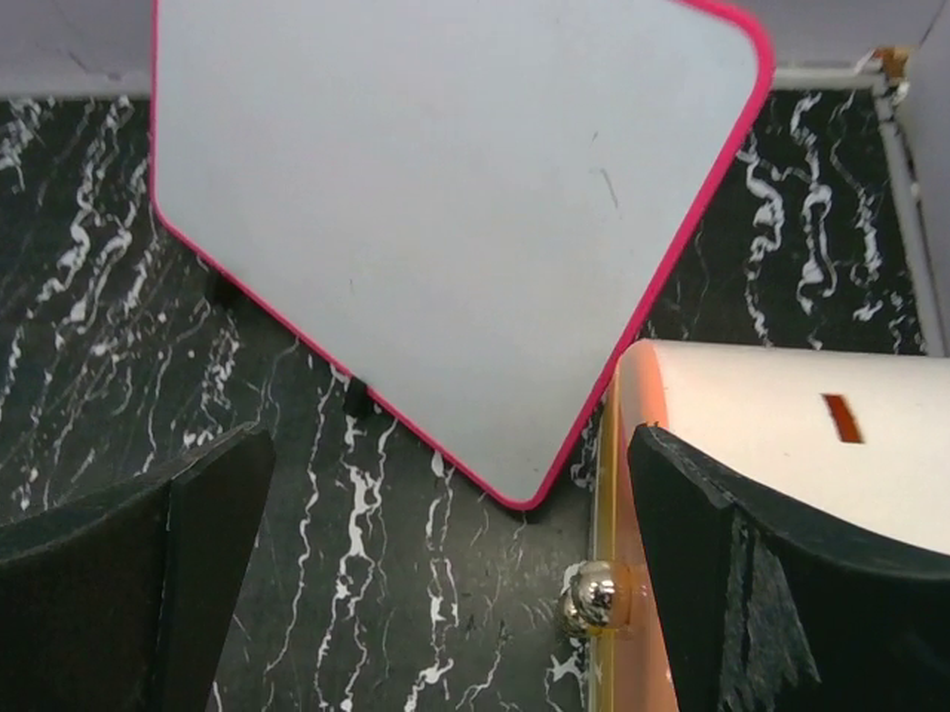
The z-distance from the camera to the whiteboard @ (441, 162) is 36 cm.
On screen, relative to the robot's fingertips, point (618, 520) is lower.
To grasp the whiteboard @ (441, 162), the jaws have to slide left.
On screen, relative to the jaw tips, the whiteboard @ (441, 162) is higher.
